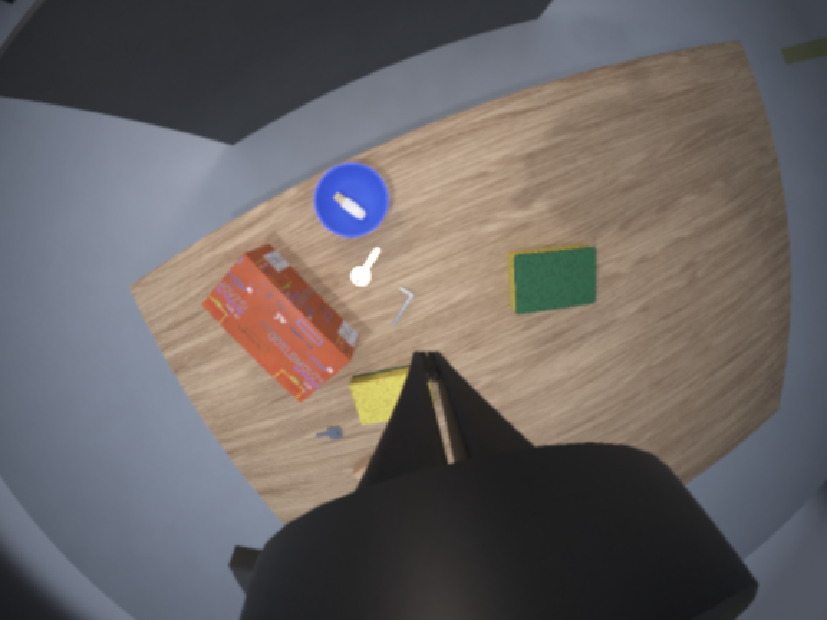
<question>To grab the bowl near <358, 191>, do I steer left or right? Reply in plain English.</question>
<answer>Left, that's it.</answer>
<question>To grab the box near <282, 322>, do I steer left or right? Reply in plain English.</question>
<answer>Left, that's it.</answer>
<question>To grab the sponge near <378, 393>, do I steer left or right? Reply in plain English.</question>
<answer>Left, that's it.</answer>
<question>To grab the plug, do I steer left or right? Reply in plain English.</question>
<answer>Left, that's it.</answer>
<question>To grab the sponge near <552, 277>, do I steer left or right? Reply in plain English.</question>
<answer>Right, that's it.</answer>
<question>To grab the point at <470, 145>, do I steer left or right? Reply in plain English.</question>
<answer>Right, that's it.</answer>
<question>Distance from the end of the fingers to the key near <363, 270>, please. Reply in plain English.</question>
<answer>Distance is 10.5in.</answer>
